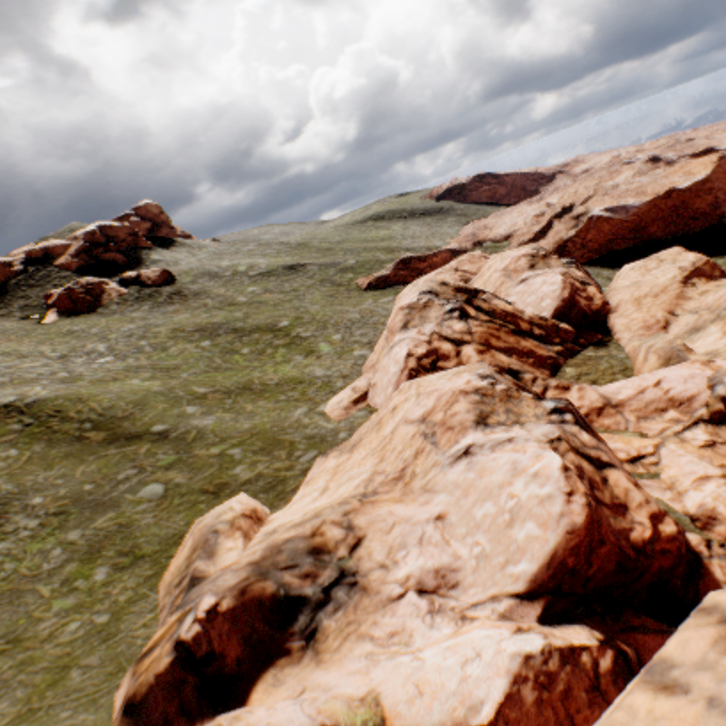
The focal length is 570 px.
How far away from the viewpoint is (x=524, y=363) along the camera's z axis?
124ft

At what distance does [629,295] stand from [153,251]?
60.7m

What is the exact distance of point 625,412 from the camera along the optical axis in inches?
1259

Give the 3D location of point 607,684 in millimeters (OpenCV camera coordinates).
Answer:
(6466, 8303, 15057)

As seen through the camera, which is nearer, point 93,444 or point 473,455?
point 473,455

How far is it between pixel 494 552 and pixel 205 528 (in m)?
12.7

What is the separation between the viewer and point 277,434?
36.3 meters

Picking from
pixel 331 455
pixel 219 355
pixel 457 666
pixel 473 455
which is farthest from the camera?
pixel 219 355

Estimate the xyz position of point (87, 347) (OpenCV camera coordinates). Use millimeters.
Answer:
(-24622, -1891, 56300)

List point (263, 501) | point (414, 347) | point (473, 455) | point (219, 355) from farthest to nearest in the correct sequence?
point (219, 355) → point (414, 347) → point (263, 501) → point (473, 455)

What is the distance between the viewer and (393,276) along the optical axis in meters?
67.7

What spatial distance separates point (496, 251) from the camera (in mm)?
72937

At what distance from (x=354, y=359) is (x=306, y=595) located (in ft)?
88.4

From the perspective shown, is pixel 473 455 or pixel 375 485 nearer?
pixel 473 455

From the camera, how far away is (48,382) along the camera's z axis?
45290 mm

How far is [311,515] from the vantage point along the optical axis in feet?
81.0

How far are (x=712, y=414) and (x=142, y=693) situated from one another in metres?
28.2

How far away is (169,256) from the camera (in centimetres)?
7872

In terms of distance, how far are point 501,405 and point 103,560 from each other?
1863 cm

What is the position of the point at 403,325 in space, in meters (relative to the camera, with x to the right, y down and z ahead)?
(3.13, -2.83, 40.99)

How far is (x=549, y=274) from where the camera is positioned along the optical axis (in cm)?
4738

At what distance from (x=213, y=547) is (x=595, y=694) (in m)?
15.0

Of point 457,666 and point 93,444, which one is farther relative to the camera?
point 93,444
